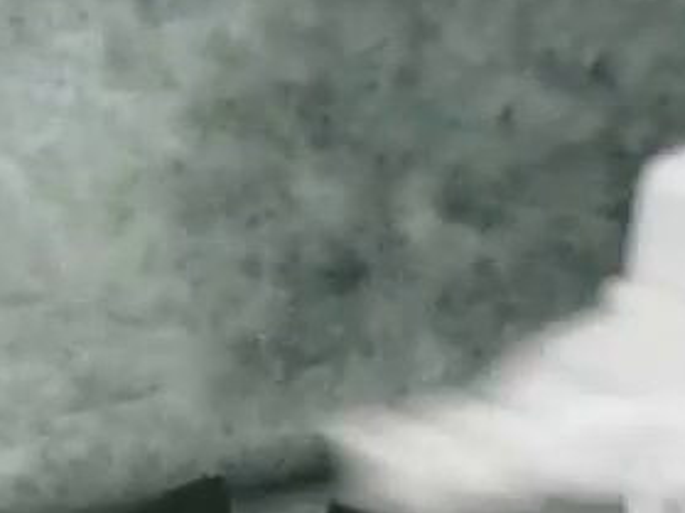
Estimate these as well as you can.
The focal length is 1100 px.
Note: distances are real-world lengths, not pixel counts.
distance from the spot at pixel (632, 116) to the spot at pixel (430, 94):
2.1 centimeters
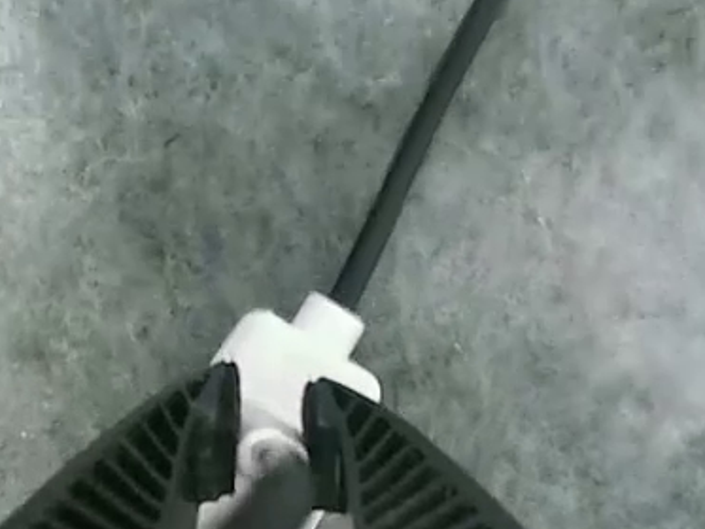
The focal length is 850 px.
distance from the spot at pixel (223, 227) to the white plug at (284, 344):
2.7 centimeters
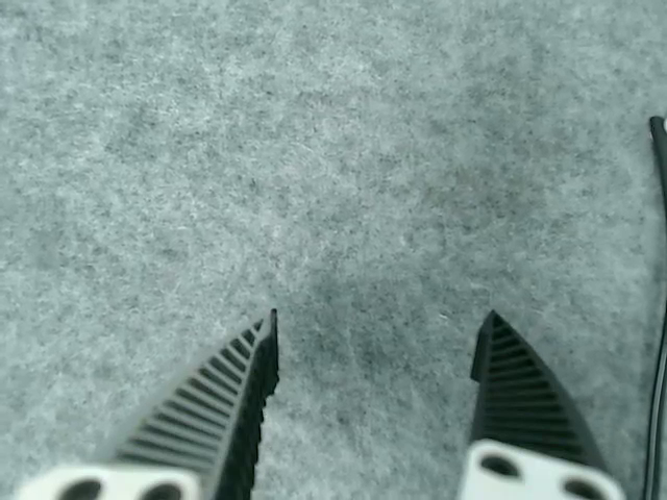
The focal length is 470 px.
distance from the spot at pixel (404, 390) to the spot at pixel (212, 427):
8.6 centimeters
